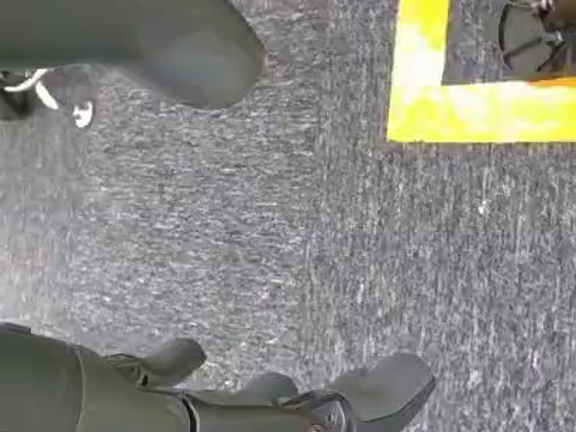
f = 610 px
[request] Estimate depth: the spot at pixel [428, 38]. Report lengths in centimetres. Just the number.
[reply] 63.3
[request] Checking: how far is the spot at pixel [303, 208] from my camera right now? Report lengths in centimetres. Just the number.
[reply] 71.6
[request] Give the depth of the spot at pixel [535, 45] relative to the camera. Report lengths in centimetres. Just the number.
[reply] 56.7
